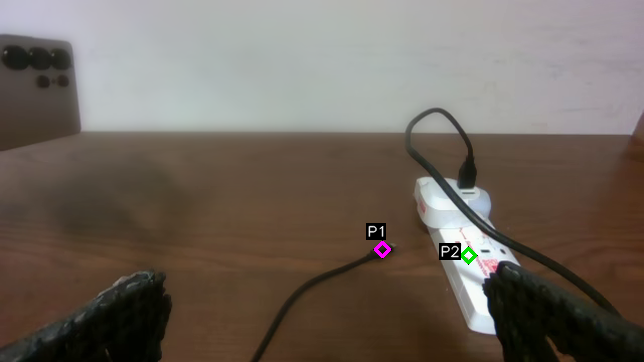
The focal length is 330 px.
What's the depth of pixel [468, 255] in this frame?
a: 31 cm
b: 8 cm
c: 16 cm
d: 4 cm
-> a
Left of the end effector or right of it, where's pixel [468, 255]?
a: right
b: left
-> a
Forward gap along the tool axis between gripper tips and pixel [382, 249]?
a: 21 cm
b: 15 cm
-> a
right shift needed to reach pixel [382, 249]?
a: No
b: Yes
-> b
